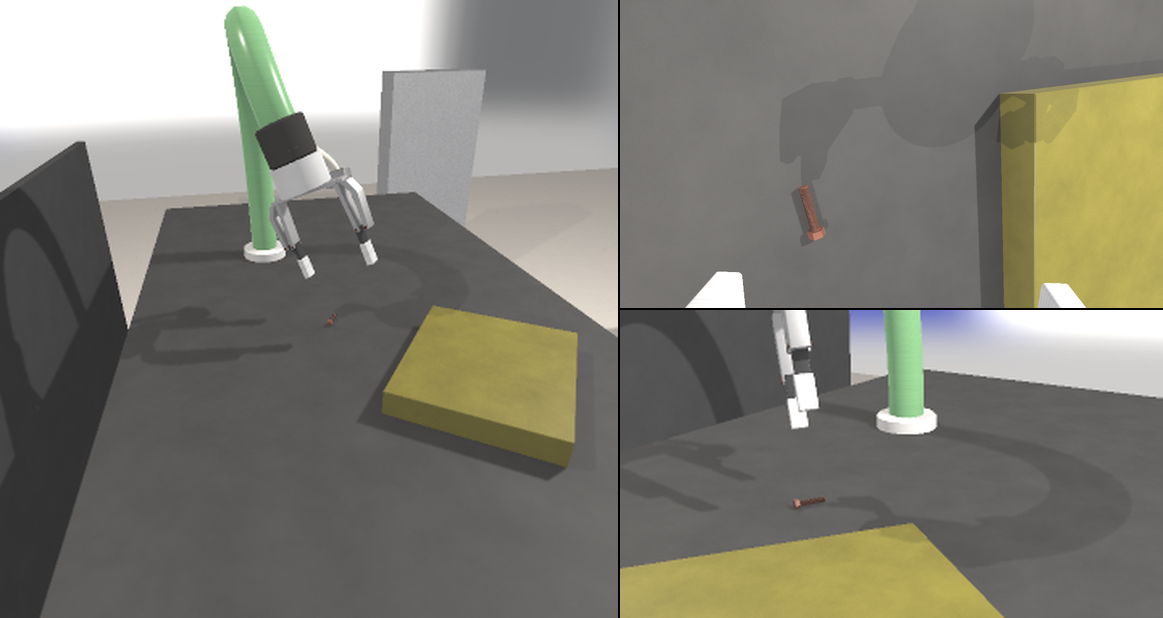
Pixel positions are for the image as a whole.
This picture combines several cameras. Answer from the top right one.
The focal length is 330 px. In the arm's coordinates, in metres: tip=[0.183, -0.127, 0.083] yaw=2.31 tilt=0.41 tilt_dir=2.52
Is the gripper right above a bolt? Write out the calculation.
Bolt: pixel (811, 215)
Spot straight below the gripper: (832, 212)
Error right in the image ~ -0.015 m
Error up in the image ~ 0.003 m
Image right, in the arm's axes = (cos(yaw), sin(yaw)) = (cos(2.31), sin(2.31)) = (-0.674, 0.739)
Image up, in the arm's axes = (-sin(yaw), cos(yaw)) = (-0.739, -0.674)
Move = error right * image right + error up * image up = -0.015 * (-0.674, 0.739) + 0.003 * (-0.739, -0.674) = (0.008, -0.013) m
New position = tip + move = (0.183, -0.127) + (0.008, -0.013) = (0.191, -0.140) m
Length of the move = sqrt(0.008**2 + (-0.013)**2) = 0.015 m
Lined up (within 0.02 m)? 0.015 < 0.02, so yes
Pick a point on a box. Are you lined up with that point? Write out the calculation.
Box: pixel (1084, 192)
Spot straight below the gripper: (832, 212)
Error right in the image ~ 0.183 m
Error up in the image ~ 0.008 m
Image right, in the arm's axes = (cos(yaw), sin(yaw)) = (cos(2.31), sin(2.31)) = (-0.674, 0.739)
Image up, in the arm's axes = (-sin(yaw), cos(yaw)) = (-0.739, -0.674)
Move = error right * image right + error up * image up = 0.183 * (-0.674, 0.739) + 0.008 * (-0.739, -0.674) = (-0.129, 0.130) m
New position = tip + move = (0.183, -0.127) + (-0.129, 0.130) = (0.054, 0.003) m
Length of the move = sqrt((-0.129)**2 + 0.130**2) = 0.183 m
Lined up (within 0.02 m)? 0.183 >= 0.02, so no
